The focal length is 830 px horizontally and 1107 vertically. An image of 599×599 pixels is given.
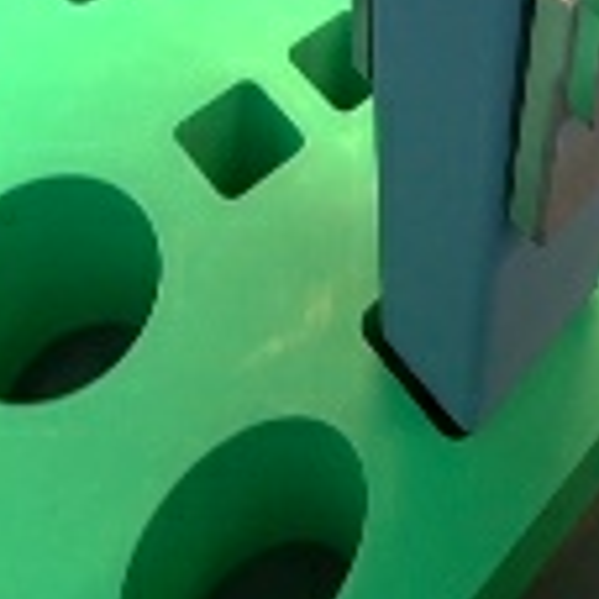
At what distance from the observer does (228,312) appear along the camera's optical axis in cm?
20.3

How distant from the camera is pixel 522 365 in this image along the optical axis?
0.183 meters

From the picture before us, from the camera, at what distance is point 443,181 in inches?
5.56

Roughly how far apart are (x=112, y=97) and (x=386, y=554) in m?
0.125

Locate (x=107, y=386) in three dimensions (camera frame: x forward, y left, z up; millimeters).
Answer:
(194, 42, -15)

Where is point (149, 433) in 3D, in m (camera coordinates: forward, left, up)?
(0.188, 0.032, -0.022)

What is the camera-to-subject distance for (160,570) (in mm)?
191

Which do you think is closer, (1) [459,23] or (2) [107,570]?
(1) [459,23]

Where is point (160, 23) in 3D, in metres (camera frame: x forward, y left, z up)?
(0.251, 0.040, 0.062)

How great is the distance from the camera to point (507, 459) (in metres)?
0.182

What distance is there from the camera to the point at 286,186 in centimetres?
22.0

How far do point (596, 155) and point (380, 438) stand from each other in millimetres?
74

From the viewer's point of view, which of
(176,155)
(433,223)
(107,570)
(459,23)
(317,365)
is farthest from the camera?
(176,155)

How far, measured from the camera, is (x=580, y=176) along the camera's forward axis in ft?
0.429

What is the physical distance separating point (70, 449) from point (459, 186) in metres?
0.099

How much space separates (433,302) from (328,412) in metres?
0.037

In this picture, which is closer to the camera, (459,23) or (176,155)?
(459,23)

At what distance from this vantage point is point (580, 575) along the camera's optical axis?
218 millimetres

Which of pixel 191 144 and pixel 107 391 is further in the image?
pixel 191 144

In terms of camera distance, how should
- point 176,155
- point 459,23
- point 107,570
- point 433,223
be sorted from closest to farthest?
point 459,23 → point 433,223 → point 107,570 → point 176,155

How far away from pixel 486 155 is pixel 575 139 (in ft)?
0.046

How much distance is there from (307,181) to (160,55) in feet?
0.186

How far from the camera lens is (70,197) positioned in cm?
22.9
